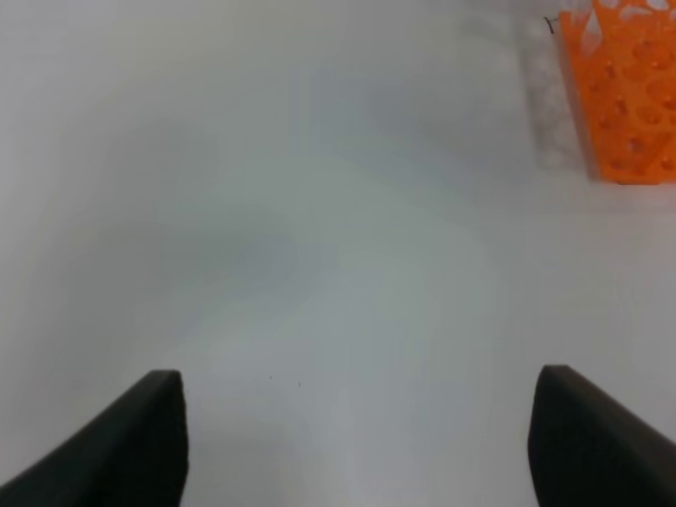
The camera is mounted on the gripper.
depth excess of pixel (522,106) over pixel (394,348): 100 mm
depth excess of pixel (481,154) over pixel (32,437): 112 mm
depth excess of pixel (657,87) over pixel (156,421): 292 mm
